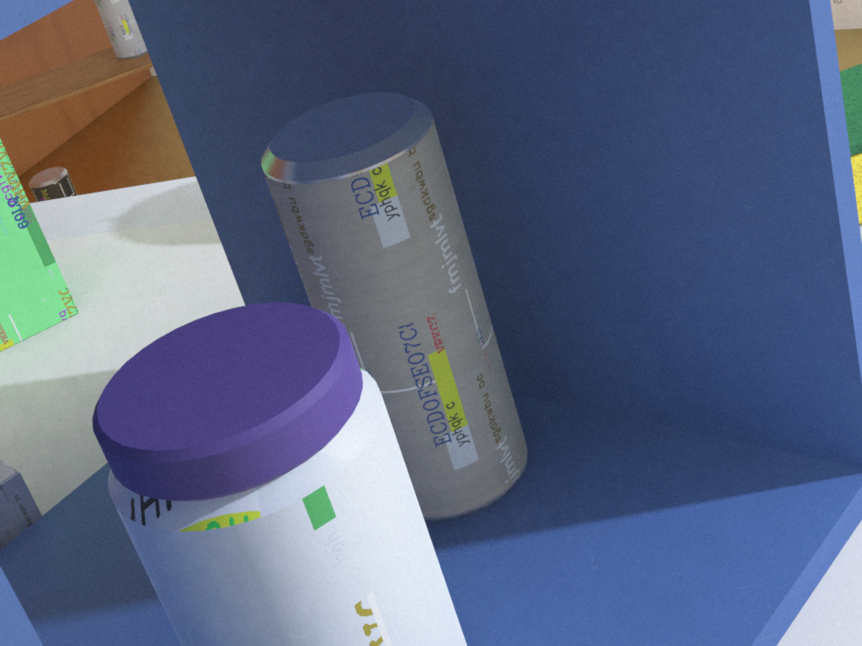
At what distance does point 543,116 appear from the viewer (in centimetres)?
44.5

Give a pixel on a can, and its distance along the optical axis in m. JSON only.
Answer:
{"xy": [401, 288], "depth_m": 0.429}

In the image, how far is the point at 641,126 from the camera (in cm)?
42.4

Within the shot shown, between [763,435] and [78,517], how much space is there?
250mm

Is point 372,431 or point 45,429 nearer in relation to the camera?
point 372,431

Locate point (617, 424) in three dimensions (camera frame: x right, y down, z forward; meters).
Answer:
(0.064, 0.035, 0.498)

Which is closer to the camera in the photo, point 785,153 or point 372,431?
point 372,431

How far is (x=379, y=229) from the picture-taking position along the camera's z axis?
0.419 m

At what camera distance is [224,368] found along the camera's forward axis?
35.3cm

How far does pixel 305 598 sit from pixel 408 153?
0.136 metres

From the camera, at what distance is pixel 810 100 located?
384 millimetres

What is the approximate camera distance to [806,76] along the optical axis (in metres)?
0.380

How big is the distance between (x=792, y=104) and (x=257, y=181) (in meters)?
0.233

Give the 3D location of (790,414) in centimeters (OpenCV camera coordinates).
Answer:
(11.2, 2.8, 45.1)

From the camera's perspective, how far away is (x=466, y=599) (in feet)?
1.451

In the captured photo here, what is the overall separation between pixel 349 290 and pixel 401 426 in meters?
0.051

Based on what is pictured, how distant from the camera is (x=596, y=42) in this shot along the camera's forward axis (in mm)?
417

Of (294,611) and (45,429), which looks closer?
(294,611)
